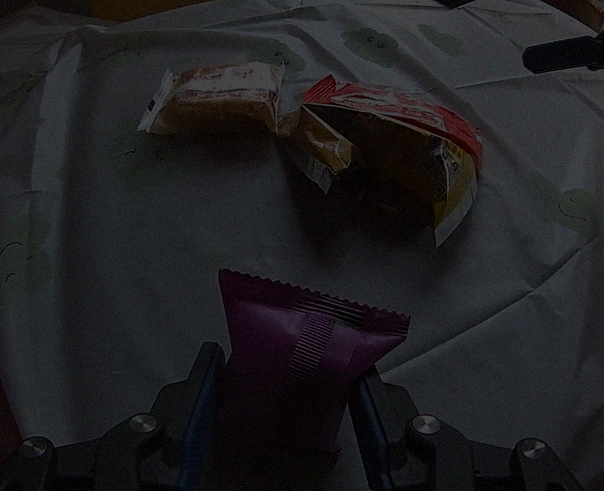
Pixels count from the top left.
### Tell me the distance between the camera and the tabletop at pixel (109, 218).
0.178 meters

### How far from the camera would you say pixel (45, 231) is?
0.176 meters

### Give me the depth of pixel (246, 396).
0.093 meters

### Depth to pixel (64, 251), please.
0.169 meters

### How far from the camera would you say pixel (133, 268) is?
0.162 meters

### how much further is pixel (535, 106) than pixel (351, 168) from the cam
0.096 meters

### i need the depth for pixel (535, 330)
0.149 meters

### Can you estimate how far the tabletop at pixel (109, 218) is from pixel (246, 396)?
0.133 meters

